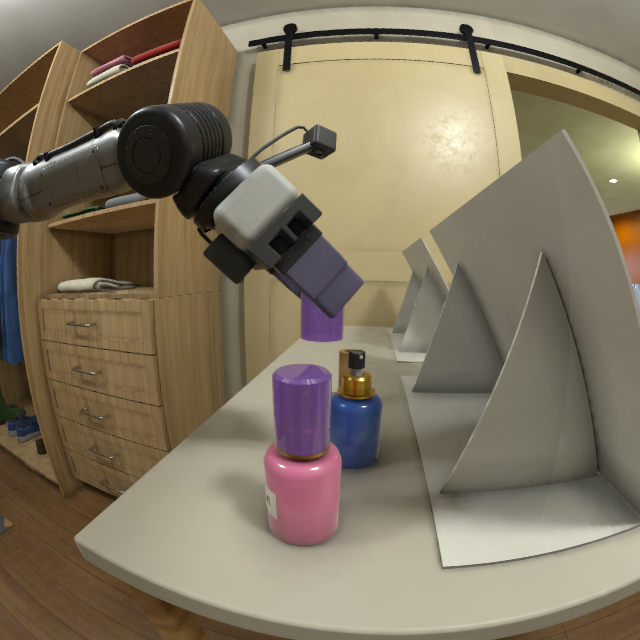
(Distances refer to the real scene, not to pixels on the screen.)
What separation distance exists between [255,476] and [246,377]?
1.17 m

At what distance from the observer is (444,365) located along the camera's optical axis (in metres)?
0.46

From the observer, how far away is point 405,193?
112.0 cm

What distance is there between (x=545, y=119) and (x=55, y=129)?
3.31 meters

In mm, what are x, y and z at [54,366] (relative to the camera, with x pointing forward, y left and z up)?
(1019, 1131, -198)

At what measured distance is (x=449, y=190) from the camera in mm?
1089

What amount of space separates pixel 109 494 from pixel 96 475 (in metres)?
0.17

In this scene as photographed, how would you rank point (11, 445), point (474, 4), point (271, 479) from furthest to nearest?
1. point (11, 445)
2. point (474, 4)
3. point (271, 479)

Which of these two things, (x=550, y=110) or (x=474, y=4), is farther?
(x=550, y=110)

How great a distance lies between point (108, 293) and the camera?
38.04 inches

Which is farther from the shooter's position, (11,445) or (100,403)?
(11,445)

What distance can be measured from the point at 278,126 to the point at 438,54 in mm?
795

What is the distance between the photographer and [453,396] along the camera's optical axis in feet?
1.49

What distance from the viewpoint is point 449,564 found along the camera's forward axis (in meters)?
0.15

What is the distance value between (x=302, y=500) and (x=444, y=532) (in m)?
0.11

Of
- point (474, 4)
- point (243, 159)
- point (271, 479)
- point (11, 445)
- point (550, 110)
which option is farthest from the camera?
point (550, 110)

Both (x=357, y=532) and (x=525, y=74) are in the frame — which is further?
(x=525, y=74)

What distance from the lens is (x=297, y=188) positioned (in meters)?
1.18

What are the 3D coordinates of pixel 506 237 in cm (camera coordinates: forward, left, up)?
(24.7, -16.8, 7.4)

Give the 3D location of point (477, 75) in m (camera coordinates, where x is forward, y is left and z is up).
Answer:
(0.978, -0.684, 1.062)

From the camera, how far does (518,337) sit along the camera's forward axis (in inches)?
8.07

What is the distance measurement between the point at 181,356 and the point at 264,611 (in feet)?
3.42

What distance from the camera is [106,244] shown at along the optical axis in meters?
1.38
